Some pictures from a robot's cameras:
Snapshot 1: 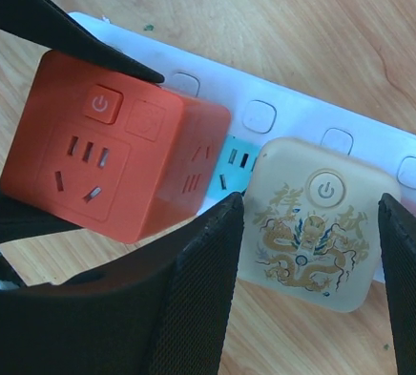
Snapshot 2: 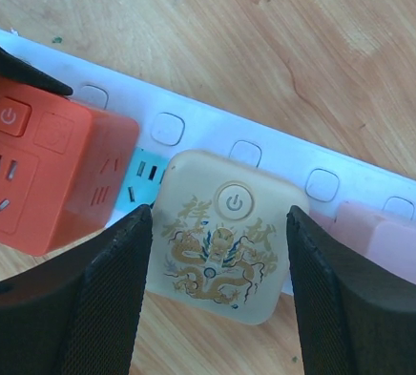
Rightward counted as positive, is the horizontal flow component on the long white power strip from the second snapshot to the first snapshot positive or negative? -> positive
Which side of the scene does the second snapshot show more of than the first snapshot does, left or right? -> right
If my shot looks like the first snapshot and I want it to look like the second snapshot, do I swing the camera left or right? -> right
